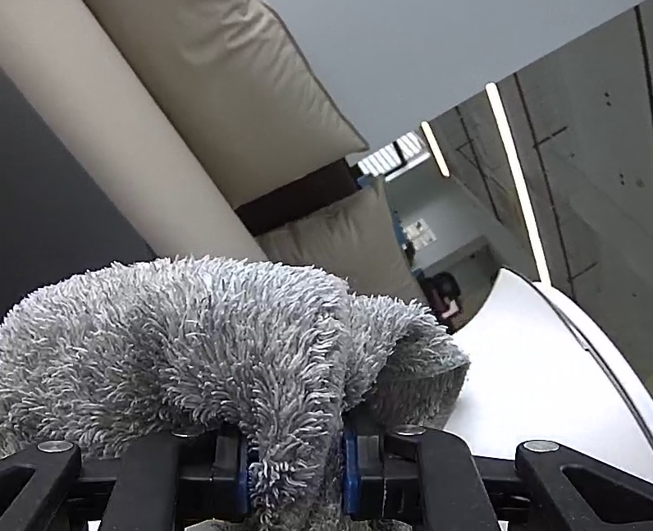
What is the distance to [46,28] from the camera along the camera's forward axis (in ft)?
2.561

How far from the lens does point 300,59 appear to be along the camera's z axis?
1.486 meters

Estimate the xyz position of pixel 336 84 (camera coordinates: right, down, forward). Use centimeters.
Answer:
(3.4, -56.0, 183.4)

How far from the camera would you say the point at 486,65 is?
1943 millimetres

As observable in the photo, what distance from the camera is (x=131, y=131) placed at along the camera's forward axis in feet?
3.118

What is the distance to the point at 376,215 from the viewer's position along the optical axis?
177.9 cm

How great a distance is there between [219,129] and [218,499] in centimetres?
139.3

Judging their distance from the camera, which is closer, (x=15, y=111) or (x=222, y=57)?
(x=15, y=111)

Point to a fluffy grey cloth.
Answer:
[200, 359]

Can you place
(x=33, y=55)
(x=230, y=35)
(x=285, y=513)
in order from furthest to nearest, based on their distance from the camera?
(x=230, y=35) > (x=33, y=55) > (x=285, y=513)

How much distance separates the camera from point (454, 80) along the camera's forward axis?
1.947 meters

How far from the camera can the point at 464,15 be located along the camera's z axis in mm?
1815

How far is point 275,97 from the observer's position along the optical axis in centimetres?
143.9

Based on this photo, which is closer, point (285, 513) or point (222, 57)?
point (285, 513)

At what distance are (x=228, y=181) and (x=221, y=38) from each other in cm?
39.7

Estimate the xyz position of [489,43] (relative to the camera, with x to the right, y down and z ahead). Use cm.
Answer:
(54.8, -74.1, 189.8)

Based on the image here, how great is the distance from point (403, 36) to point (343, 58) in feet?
0.679

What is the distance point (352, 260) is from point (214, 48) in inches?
29.59
